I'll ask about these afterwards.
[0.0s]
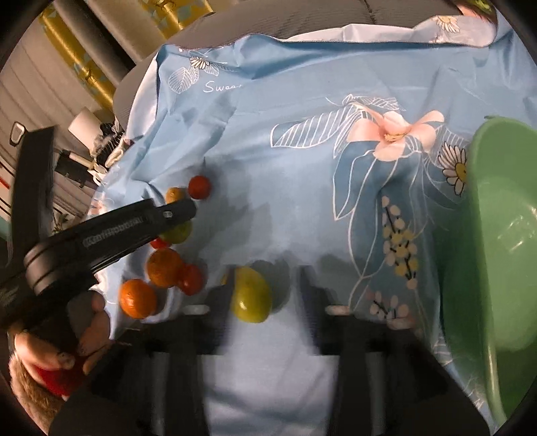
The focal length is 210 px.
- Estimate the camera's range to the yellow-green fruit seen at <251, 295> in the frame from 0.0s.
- Maybe 12.7 centimetres.
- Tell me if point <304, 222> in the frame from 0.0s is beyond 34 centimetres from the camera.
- No
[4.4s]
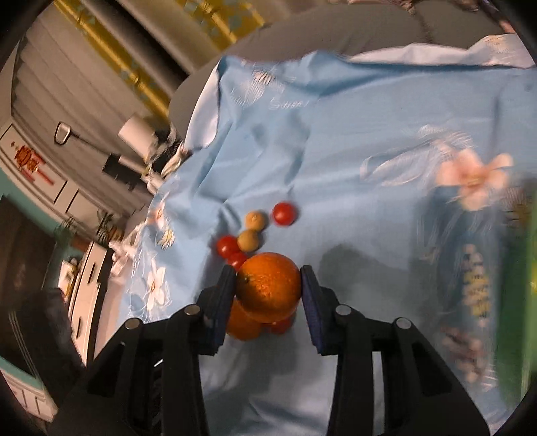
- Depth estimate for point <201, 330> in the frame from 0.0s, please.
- Point <201, 330> in the frame from 0.0s sits about 7.0 centimetres away.
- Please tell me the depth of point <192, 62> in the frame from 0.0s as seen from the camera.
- 34.4 centimetres from the camera.
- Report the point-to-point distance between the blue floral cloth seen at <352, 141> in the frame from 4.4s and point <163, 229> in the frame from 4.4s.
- Somewhere around 39.7 centimetres.
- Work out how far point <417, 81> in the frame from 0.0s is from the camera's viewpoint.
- Approximately 18.8 centimetres.
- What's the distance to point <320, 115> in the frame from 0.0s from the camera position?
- 17.6 centimetres, roughly.
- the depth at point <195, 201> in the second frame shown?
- Close to 34.9 centimetres.
